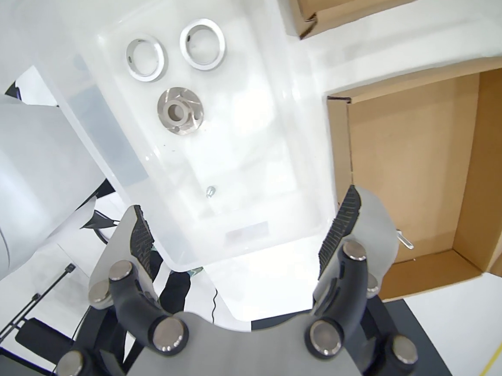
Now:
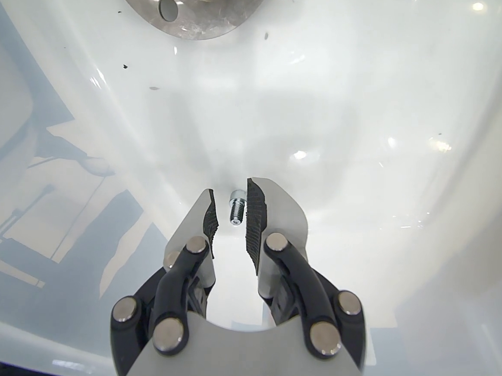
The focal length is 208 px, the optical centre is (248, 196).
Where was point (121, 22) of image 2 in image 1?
[164, 132]
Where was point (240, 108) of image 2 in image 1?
[203, 151]
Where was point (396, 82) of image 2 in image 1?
[249, 133]
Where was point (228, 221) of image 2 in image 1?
[209, 206]
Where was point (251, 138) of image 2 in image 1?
[209, 161]
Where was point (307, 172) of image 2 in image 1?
[235, 172]
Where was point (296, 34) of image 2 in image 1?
[214, 127]
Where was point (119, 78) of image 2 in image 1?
[162, 148]
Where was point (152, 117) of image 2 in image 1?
[173, 160]
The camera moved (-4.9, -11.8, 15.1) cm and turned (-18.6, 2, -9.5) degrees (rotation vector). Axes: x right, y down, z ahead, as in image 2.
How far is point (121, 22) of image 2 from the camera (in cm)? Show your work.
Same point in image 1: (164, 132)
Lens distortion: too large to triangulate
Depth by eye ≈ 7.5 cm
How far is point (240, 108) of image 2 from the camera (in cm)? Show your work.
Same point in image 1: (203, 151)
Lens distortion: small
Without the rotation = (203, 151) rotated by (18.6, -2, 9.5) degrees = (204, 62)
Disparity in y = 62 - 108 = -46 px
Pixels from centre = 62 - 196 = -134 px
Depth = (focal length · move down - pixels from centre · move ahead) / disparity = (208 · (-11.8) - (-134) · 15.1) / (-46) = (-2454.4 - (-2023.4)) / (-46) = -431 / (-46) = 9.4 cm
